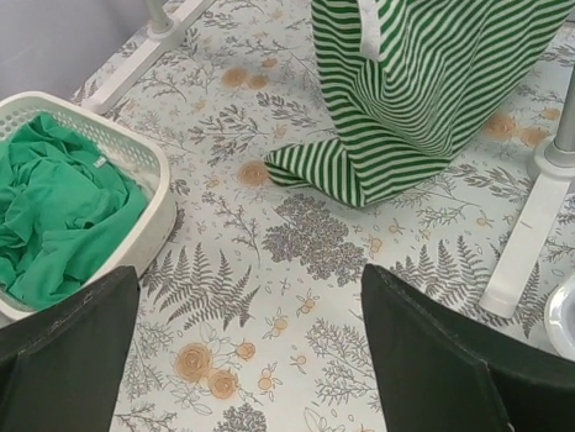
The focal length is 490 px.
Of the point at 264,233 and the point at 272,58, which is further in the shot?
the point at 272,58

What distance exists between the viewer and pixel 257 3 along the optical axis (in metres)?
0.78

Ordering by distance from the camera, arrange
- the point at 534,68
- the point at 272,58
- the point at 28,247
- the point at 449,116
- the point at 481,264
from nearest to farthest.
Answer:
the point at 449,116 < the point at 481,264 < the point at 28,247 < the point at 534,68 < the point at 272,58

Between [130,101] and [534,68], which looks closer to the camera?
[534,68]

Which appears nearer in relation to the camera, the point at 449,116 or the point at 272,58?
the point at 449,116

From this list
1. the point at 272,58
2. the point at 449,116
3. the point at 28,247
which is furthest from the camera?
the point at 272,58

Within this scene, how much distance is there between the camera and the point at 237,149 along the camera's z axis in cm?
63.0

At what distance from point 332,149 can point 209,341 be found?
0.24 m

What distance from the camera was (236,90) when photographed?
68.8cm

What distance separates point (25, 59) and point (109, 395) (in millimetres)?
759

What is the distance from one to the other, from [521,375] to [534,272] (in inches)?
17.88

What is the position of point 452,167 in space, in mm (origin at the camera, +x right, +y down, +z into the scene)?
(182, -54, 551)

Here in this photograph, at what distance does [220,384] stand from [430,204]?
0.29 metres

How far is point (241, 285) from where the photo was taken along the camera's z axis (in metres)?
0.53

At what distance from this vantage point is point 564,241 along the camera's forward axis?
484 millimetres

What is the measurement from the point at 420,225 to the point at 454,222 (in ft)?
0.11

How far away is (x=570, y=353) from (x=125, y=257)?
15.37 inches

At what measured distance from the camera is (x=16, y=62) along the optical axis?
71.1cm

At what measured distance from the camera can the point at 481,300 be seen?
44.7cm

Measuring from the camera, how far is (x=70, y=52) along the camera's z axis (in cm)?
77.9

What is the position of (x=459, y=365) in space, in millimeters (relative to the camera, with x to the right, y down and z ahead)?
(28, 25, 81)

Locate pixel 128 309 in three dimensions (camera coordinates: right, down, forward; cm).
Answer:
(-4.6, 2.7, 13.6)

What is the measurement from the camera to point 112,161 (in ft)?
2.04
